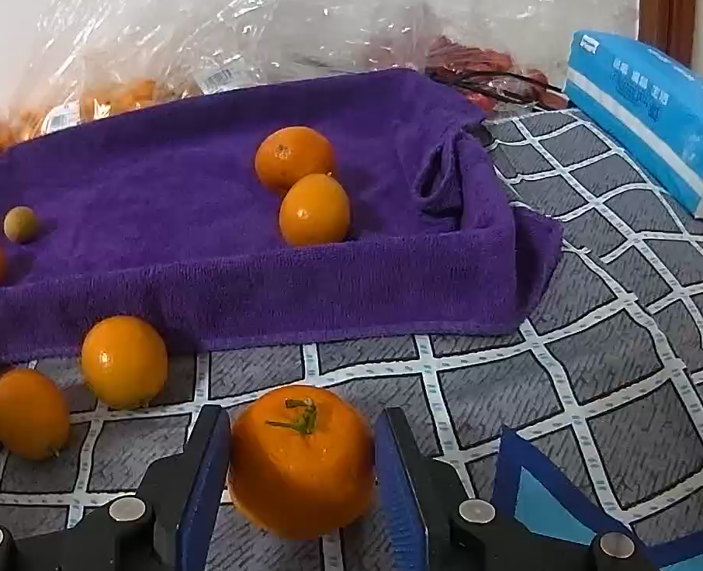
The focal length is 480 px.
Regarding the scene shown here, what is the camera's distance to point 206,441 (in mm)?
97

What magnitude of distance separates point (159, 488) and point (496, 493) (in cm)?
9.7

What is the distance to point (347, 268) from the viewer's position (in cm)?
16.7

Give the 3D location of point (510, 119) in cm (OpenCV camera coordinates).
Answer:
(11.3, -11.5, 30.7)

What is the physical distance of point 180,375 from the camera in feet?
0.572

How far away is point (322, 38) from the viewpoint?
32.5cm

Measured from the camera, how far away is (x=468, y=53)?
14.28 inches

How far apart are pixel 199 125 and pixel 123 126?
61 mm

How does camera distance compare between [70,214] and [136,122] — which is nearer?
[70,214]

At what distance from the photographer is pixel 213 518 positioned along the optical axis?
0.281 ft

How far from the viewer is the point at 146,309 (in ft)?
0.554

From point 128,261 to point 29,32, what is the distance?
15.41 inches

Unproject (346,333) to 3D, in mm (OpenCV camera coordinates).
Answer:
(-2, 18, 176)

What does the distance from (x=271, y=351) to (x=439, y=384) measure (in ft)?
0.209

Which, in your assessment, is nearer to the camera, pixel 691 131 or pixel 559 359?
pixel 559 359

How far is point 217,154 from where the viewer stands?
306 millimetres

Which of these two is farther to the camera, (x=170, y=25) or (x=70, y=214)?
(x=170, y=25)
